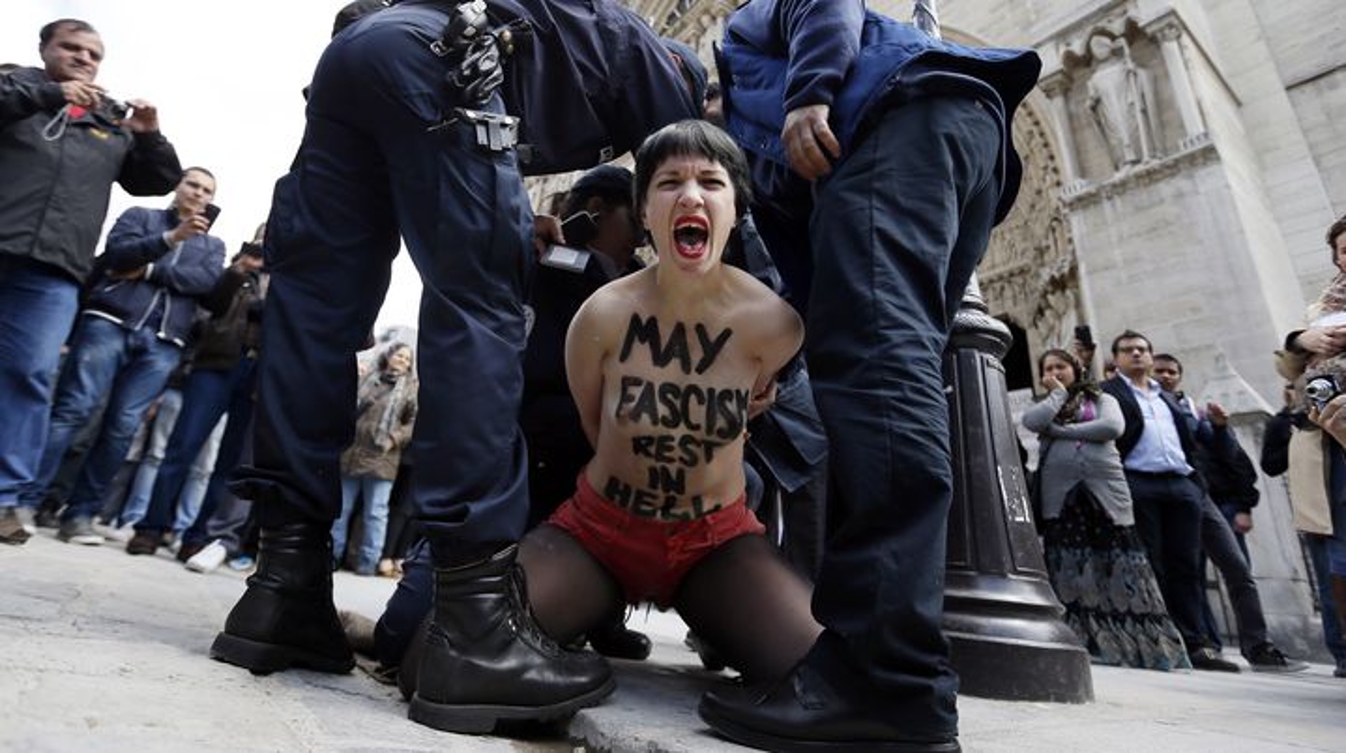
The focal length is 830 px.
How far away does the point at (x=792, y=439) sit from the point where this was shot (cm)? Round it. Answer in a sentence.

The range from the camera to the point at (x=792, y=439) is 192 cm.

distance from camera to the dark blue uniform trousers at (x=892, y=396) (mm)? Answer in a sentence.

The dark blue uniform trousers at (x=892, y=396) lies at roughly 1228 mm from the camera.

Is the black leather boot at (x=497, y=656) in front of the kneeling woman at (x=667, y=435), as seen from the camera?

yes

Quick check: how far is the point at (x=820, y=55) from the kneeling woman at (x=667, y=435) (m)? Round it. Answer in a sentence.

Measured point to point, the point at (x=820, y=55) and the kneeling woman at (x=667, y=435) are 0.69 m apart.

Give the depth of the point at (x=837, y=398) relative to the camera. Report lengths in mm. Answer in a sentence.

From where the picture was taken, the point at (x=837, y=398) is about 1256 mm away.

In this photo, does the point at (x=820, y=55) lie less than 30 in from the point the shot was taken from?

no

